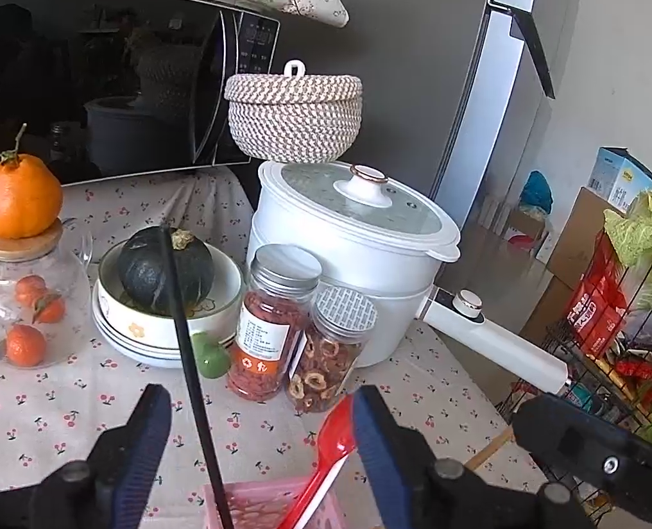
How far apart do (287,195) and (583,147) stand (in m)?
2.59

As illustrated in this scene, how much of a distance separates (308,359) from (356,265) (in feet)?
0.31

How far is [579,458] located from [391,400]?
345mm

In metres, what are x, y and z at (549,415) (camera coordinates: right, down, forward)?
(0.076, 0.047, 0.109)

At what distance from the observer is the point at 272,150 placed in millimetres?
435

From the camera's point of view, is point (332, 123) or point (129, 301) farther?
point (332, 123)

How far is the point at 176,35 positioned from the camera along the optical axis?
1.321ft

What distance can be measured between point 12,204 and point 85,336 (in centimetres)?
17.2

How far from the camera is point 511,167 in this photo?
2.674 feet

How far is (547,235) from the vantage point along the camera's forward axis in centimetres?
242.3

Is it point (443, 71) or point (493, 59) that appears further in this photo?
point (443, 71)

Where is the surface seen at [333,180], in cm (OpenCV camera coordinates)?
(1.0, -9.8, 45.4)

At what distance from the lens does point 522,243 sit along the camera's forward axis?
2419 millimetres

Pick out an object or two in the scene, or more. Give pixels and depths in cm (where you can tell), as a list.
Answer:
- glossy red plastic spoon (308, 499): 19.6 cm
- pink plastic holder (245, 496): 19.1 cm
- bench (34, 423): 24.6 cm
- matt black stick (194, 377)

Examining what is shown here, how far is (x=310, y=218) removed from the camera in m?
0.35

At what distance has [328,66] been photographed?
67.8 centimetres

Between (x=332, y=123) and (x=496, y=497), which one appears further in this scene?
(x=332, y=123)

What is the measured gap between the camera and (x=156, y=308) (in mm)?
340
